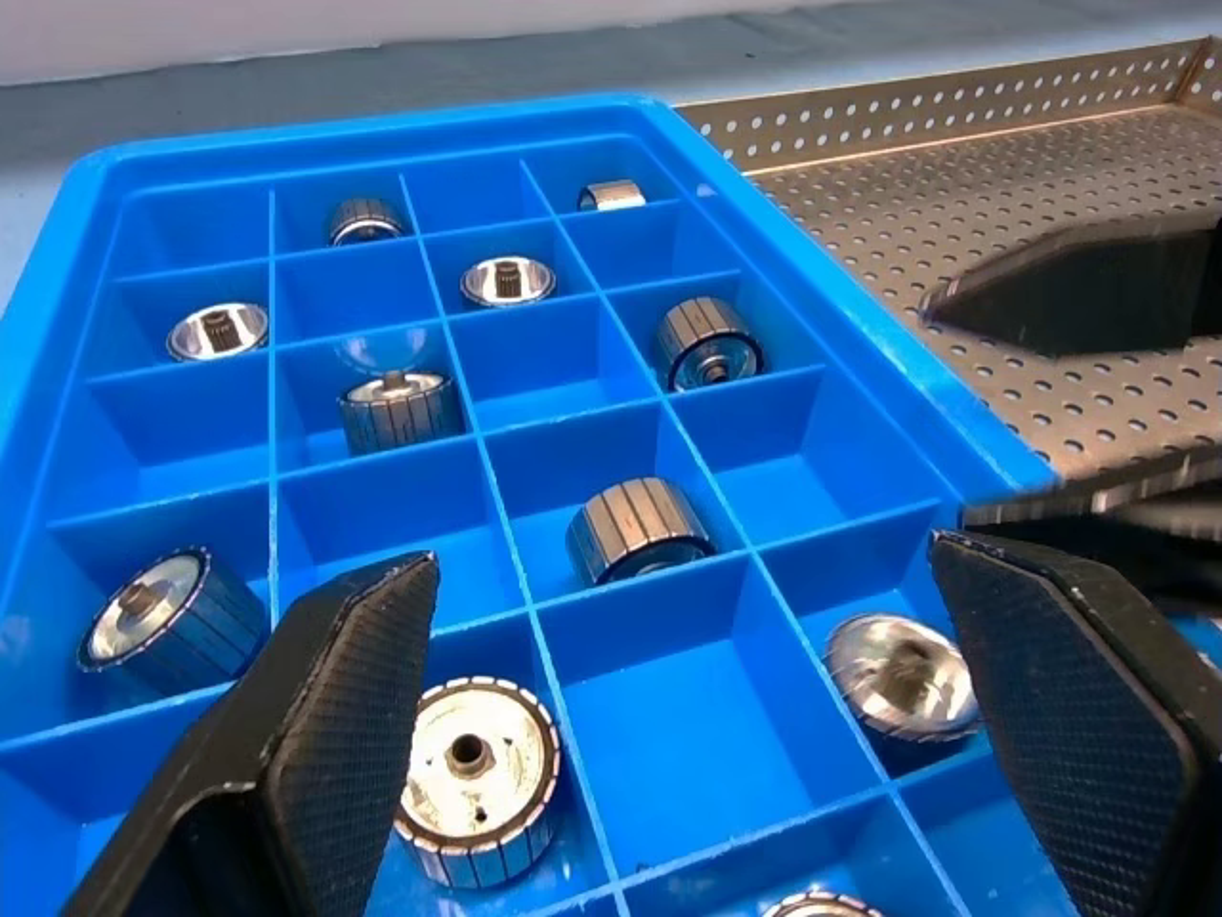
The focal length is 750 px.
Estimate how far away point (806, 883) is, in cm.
14.5
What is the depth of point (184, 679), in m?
0.165
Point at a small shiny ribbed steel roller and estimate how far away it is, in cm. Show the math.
Location: (638, 530)
Edges: (567, 545), (694, 511)
Apparent size = √((694 - 567)² + (545 - 511)²) = 131 px
Real size ≈ 3.4 cm
Depth = focal length × real size / apparent size = 750 × 3.4 / 131 = 19.5 cm
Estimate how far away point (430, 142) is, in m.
0.299
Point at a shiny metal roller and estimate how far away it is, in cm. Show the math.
Location: (396, 409)
Edges: (342, 420), (458, 395)
Apparent size = √((458 - 342)² + (420 - 395)²) = 119 px
Real size ≈ 3.4 cm
Depth = focal length × real size / apparent size = 750 × 3.4 / 119 = 21.4 cm
